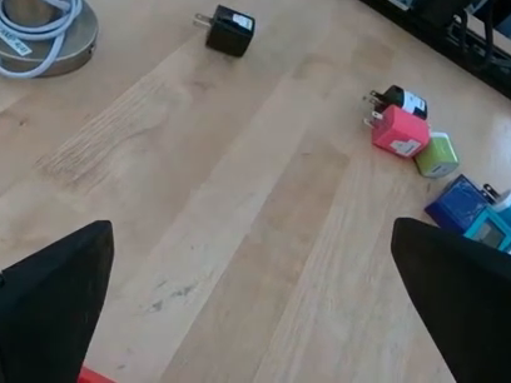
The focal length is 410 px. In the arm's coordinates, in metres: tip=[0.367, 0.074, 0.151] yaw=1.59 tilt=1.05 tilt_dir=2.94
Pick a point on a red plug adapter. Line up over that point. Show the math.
Red plug adapter: at (401, 130)
Spot straight below the gripper: (135, 357)
Gap right in the picture ≈ 0.213 m
Gap up in the picture ≈ 0.198 m
Picture right, in the arm's axes = (cos(yaw), sin(yaw)) = (cos(1.59), sin(1.59)) = (-0.019, 1.000)
Picture up, in the arm's axes = (-sin(yaw), cos(yaw)) = (-1.000, -0.019)
Move = gap right · picture right + gap up · picture up = 0.213 · (-0.019, 1.000) + 0.198 · (-1.000, -0.019) = (-0.202, 0.209) m
Goal = tip + move = (0.367, 0.074) + (-0.202, 0.209) = (0.165, 0.283) m
Distance to move = √((-0.202)² + 0.209²) = 0.291 m
Already lined up (within 0.02 m)? 0.291 ≥ 0.02, so no
